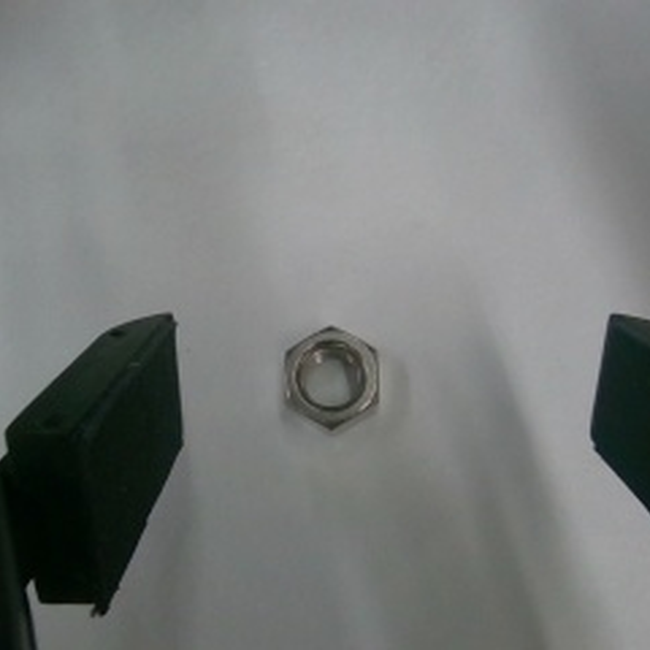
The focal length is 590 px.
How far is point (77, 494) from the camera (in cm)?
6.7
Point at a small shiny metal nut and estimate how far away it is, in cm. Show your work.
Pixel: (331, 345)
Opposite edges: (331, 329), (331, 429)
Size in the image = 429 - 329 = 100 px
True size ≈ 2.2 cm
Distance = focal length · true size / size in the image = 590 · 2.2 / 100 = 13.0 cm
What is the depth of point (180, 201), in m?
0.156
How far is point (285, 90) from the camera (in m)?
0.165
